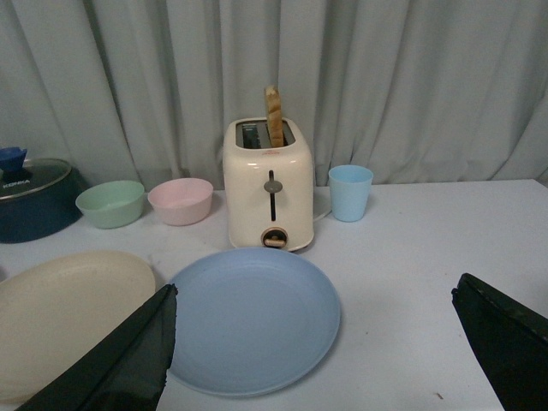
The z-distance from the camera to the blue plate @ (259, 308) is 0.439 m.
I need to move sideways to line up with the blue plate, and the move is 0.028 m to the left.
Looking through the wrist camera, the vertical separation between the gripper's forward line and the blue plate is 0.260 m down.
